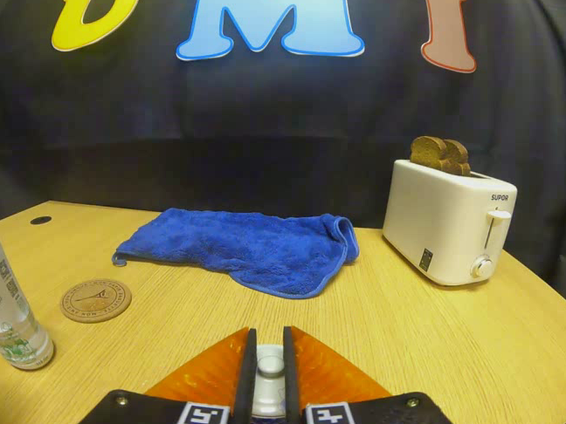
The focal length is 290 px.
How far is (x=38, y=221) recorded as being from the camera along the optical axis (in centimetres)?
47.7

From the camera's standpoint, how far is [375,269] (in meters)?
0.390

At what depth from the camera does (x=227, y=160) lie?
0.545m

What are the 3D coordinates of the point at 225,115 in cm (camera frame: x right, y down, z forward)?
(-11.1, -21.6, 51.3)

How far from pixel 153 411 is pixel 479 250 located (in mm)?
381

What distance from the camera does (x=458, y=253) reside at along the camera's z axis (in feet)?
0.996

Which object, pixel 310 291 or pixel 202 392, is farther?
pixel 310 291

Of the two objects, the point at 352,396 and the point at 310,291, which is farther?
the point at 310,291

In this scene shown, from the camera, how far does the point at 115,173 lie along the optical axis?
1.847 ft

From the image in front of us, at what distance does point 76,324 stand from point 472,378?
1.256ft

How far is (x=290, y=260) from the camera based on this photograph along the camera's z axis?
14.75 inches

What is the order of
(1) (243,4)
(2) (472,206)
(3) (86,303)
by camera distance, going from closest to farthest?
(3) (86,303) → (2) (472,206) → (1) (243,4)

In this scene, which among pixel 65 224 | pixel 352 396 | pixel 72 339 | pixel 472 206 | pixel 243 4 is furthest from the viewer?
pixel 65 224

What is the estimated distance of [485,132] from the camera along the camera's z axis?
1.648 ft

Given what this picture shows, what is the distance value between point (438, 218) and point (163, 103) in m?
0.555

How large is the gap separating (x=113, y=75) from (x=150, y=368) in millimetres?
646

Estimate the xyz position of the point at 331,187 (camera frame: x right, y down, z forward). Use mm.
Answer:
(99, -57, 559)

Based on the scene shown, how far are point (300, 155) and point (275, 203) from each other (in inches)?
4.83

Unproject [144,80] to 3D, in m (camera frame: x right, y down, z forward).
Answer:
(-0.293, -0.324, 0.486)

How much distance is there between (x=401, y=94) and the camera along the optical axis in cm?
48.5

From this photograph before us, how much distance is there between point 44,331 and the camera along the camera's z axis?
0.151m

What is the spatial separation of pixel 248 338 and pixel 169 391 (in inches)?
2.29

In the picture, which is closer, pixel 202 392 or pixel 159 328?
pixel 202 392
